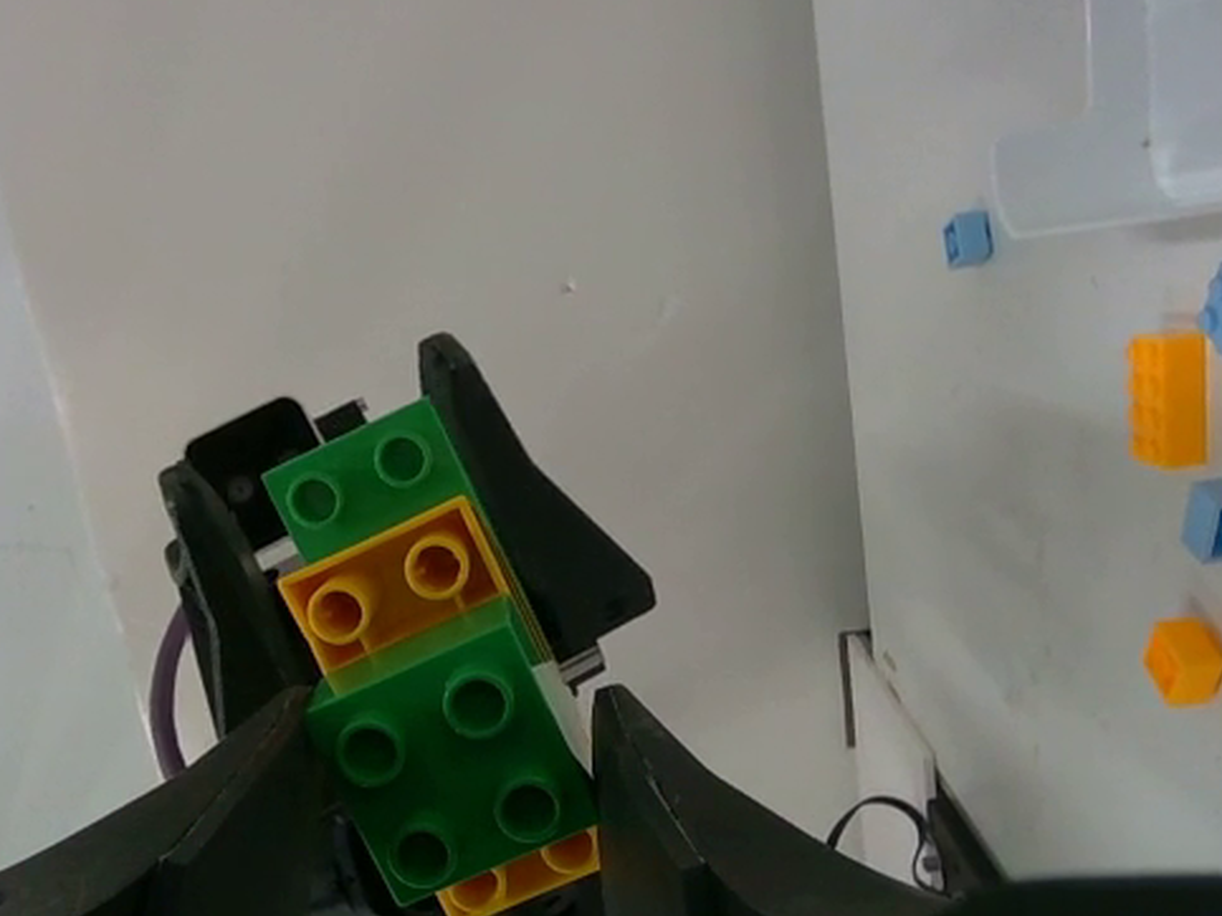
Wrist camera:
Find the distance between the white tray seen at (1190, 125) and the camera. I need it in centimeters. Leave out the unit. 21.8
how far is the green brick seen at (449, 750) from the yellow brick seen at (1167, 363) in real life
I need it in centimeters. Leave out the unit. 20.5
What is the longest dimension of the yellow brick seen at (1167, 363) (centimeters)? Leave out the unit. 3.2
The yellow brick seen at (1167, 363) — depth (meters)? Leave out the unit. 0.233
